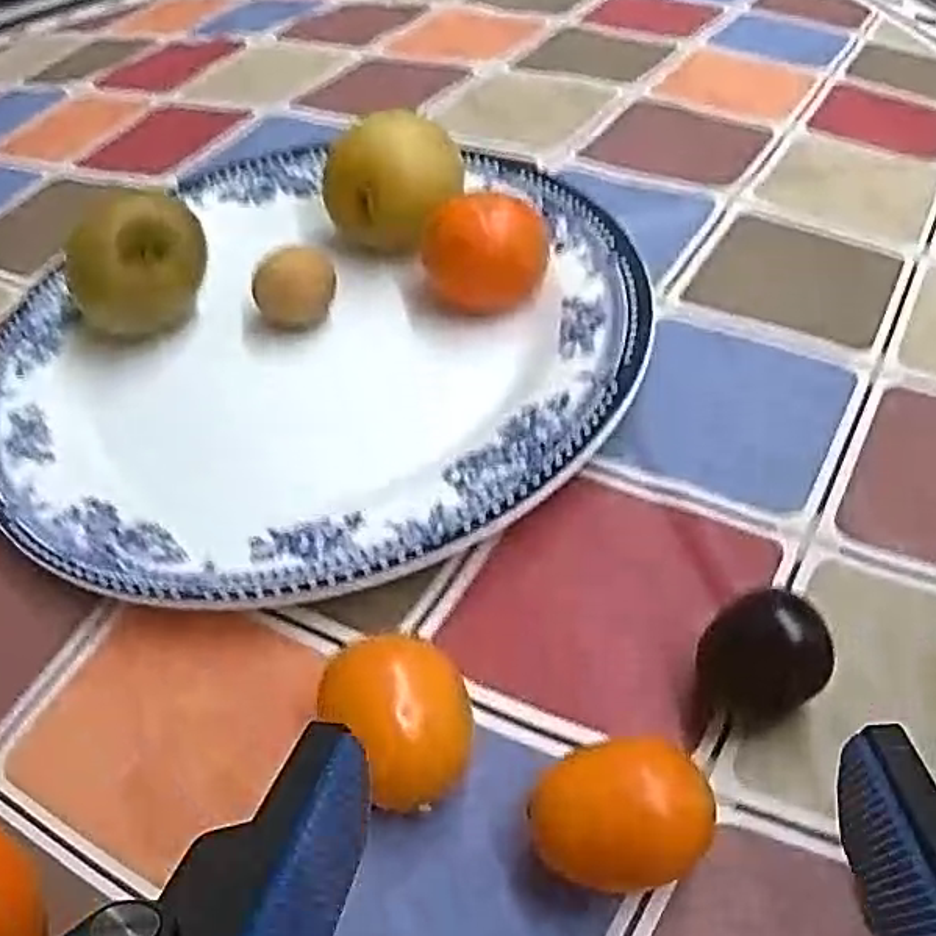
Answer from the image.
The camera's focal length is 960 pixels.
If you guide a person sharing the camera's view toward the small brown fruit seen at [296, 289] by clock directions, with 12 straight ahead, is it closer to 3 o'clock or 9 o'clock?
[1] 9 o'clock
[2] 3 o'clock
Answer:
1
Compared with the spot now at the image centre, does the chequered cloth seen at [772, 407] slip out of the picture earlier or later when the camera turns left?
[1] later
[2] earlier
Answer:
2
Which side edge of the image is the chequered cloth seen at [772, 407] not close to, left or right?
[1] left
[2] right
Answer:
1
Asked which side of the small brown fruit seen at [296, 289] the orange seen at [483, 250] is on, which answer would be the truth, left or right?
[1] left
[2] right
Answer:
2
